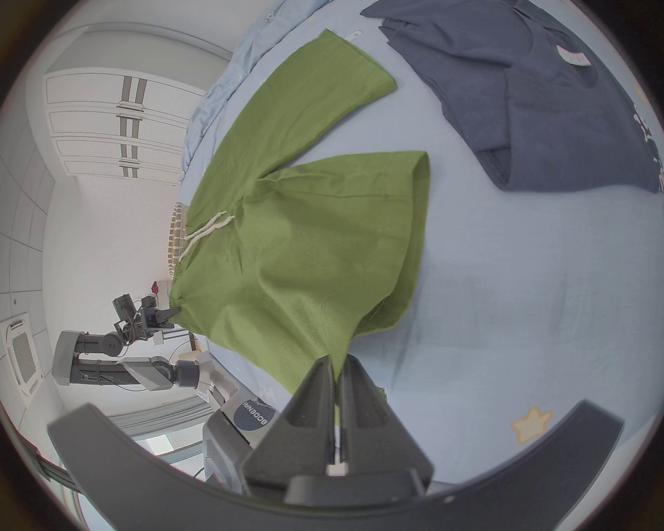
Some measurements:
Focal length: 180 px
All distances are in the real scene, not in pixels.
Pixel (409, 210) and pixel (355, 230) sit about 1.7 inches from each other.
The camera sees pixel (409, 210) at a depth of 4.5 inches.
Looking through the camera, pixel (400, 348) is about 5.0 inches away.
